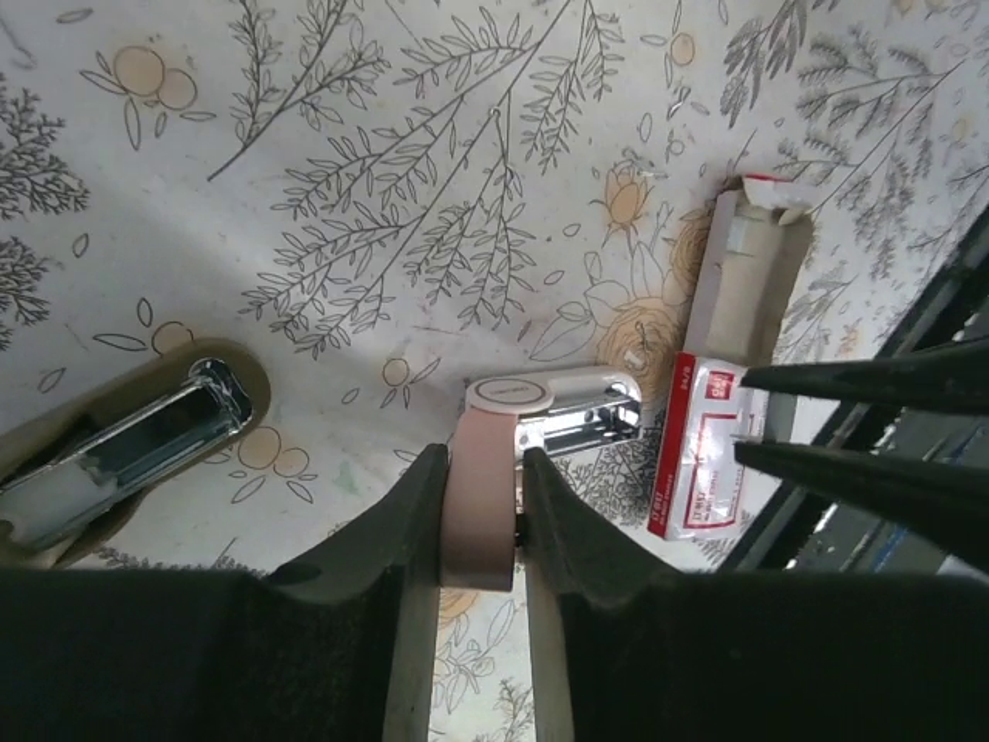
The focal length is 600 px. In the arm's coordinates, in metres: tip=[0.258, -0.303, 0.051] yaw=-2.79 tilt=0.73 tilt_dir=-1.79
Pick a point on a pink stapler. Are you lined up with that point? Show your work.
Pink stapler: at (541, 401)
Spot straight below the gripper: (482, 454)
Offset right in the image ≈ 0.025 m
Offset up in the image ≈ 0.006 m
Image right, in the arm's axes = (cos(yaw), sin(yaw)) = (cos(-2.79), sin(-2.79)) = (-0.939, -0.344)
Image up, in the arm's axes = (-sin(yaw), cos(yaw)) = (0.344, -0.939)
Move = offset right · image right + offset up · image up = 0.025 · (-0.939, -0.344) + 0.006 · (0.344, -0.939) = (-0.021, -0.014) m
Goal = tip + move = (0.258, -0.303) + (-0.021, -0.014) = (0.237, -0.317) m
Distance to move = √((-0.021)² + (-0.014)²) = 0.025 m
Lined up (within 0.02 m)? 0.025 ≥ 0.02, so no
